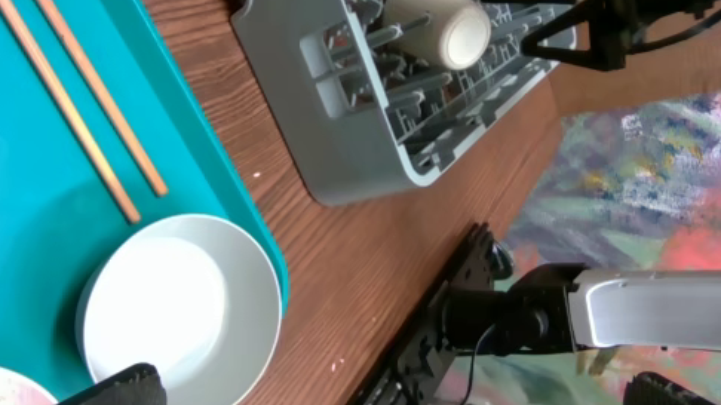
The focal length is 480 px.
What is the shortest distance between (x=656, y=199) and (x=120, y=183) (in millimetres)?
908

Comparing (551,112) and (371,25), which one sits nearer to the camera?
(371,25)

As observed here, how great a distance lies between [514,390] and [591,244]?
0.605 m

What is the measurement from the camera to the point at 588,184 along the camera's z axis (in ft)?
3.069

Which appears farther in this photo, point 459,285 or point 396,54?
point 459,285

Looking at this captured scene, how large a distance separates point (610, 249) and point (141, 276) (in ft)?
3.073

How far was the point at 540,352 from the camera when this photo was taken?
1.320 ft

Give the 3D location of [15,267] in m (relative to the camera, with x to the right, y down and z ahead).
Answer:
(-0.179, 0.034, 0.261)

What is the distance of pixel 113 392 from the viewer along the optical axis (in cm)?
8.1

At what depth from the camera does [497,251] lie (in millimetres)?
610

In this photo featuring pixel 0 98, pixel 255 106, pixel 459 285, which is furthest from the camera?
pixel 459 285

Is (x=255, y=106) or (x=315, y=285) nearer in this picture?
(x=255, y=106)

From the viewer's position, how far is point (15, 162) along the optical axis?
0.267 m

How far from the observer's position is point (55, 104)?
0.929 ft

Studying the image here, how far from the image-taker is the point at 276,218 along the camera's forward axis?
392mm

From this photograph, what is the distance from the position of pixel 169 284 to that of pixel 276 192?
0.373 ft

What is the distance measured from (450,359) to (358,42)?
337mm

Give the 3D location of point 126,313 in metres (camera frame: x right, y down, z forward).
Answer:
(-0.138, 0.066, 0.293)

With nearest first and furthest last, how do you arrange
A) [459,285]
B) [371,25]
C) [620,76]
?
[371,25] < [459,285] < [620,76]

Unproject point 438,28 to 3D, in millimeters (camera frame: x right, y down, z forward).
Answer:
(67, -148, 412)

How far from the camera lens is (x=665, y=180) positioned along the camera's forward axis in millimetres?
848

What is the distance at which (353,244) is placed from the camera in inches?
17.83

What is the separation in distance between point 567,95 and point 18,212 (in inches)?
32.80
